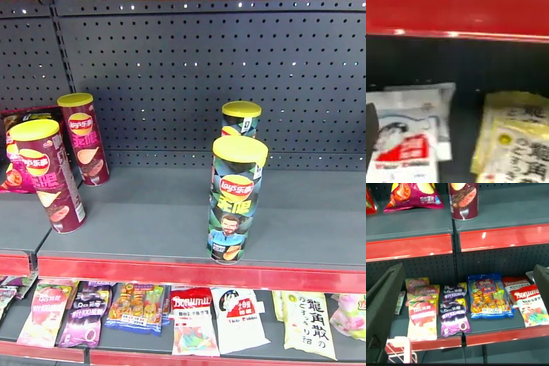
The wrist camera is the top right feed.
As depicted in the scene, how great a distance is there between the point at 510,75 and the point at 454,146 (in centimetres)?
17.5

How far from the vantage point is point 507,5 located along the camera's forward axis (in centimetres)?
27.5

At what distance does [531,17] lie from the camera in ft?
0.905

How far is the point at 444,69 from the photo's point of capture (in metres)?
0.760

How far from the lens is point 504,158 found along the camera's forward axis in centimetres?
63.9

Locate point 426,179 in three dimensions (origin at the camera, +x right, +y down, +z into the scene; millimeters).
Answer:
(-50, 145, 627)

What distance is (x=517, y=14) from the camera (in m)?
0.277

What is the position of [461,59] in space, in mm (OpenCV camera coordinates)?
(9, -59, 733)

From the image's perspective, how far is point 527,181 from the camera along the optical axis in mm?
606

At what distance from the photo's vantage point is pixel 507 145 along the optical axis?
0.657m

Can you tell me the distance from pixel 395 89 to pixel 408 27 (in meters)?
0.463

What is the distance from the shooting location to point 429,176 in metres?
0.629

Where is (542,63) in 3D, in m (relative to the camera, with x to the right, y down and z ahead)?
(0.159, -0.051, 0.705)

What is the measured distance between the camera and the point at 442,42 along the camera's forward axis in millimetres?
717
